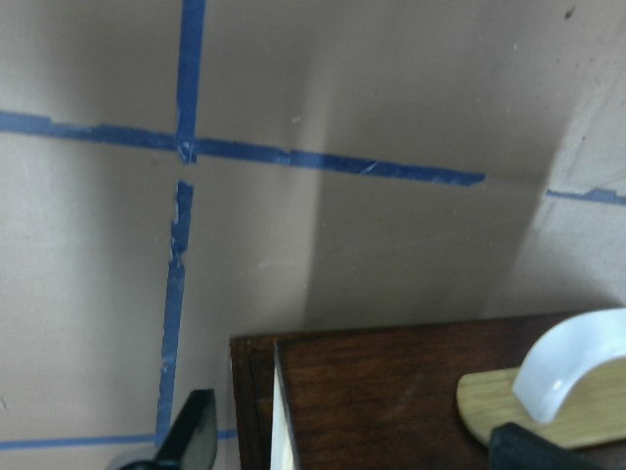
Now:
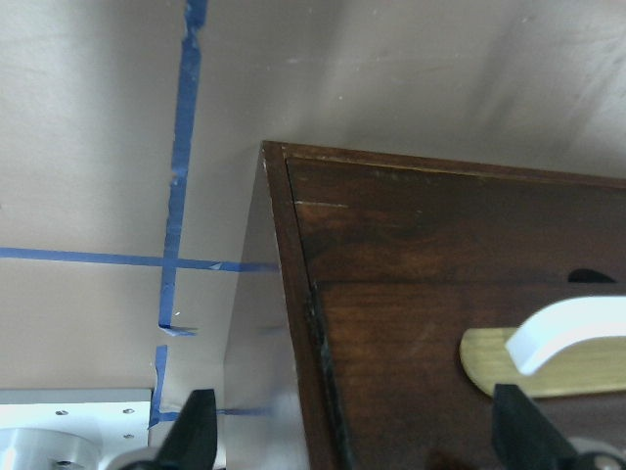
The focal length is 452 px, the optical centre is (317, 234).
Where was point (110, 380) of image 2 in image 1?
out of view
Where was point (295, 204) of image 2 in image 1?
moved
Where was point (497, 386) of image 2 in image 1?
on the gripper
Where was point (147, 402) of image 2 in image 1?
out of view
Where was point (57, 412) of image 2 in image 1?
out of view
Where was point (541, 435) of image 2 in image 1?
on the gripper
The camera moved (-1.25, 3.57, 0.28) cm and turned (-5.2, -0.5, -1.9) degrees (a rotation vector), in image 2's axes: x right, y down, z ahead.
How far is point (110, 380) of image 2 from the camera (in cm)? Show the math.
Same point in image 1: out of view, so can't triangulate
Depth by eye ≈ 42.1 cm
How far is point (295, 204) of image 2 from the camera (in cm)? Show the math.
Same point in image 1: it moved, so can't triangulate
Depth by eye ≈ 24.3 cm
